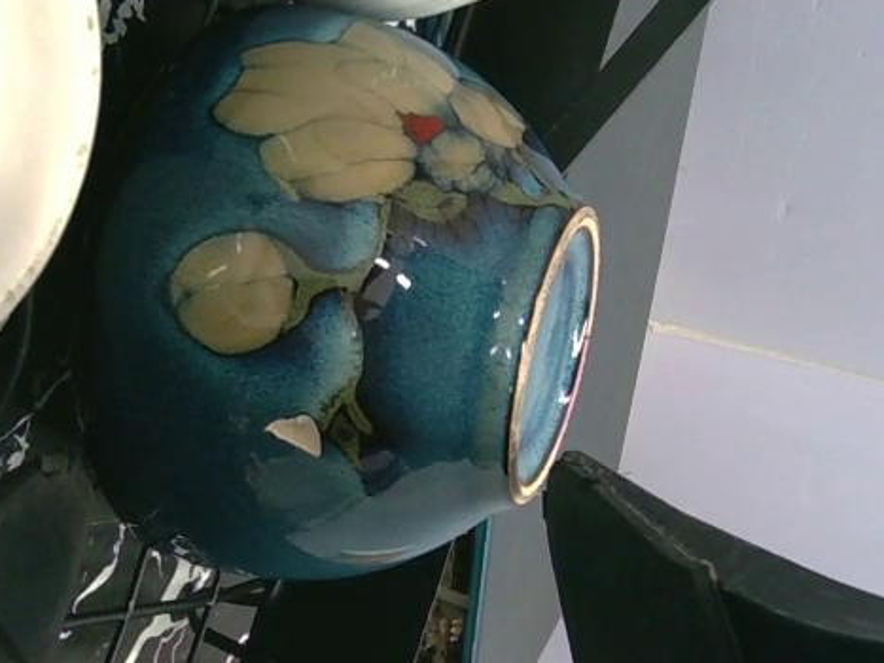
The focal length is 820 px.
I'm wondering whether the dark teal bowl is less wide than 48 millimeters. Yes or no?

No.

